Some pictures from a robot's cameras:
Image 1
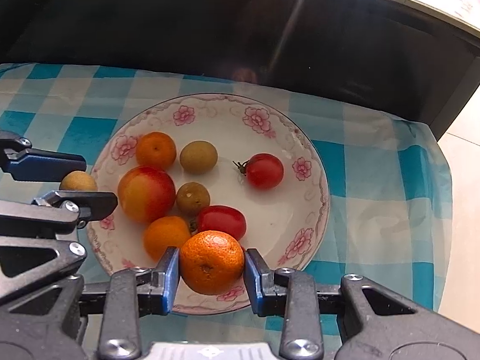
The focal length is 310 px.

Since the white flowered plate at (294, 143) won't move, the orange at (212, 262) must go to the right in the image to meet it.
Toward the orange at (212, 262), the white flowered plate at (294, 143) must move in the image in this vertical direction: down.
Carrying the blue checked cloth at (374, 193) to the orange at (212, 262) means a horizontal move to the left in the frame.
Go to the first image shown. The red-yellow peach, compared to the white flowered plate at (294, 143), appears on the left side in the image.
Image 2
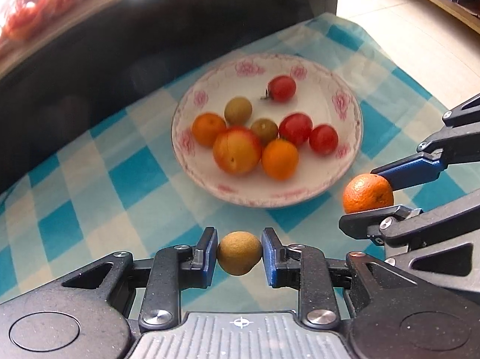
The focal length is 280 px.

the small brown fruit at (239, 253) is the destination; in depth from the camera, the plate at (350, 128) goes closer
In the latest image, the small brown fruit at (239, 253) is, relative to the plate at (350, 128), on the left.
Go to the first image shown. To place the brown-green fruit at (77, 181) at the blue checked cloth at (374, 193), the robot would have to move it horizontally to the right in the image.
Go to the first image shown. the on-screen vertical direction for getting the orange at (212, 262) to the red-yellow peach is up
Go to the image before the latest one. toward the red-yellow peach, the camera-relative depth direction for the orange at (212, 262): farther
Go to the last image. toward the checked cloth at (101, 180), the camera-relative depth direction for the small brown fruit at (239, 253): farther
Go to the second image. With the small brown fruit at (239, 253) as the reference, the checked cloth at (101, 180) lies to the left in the picture.
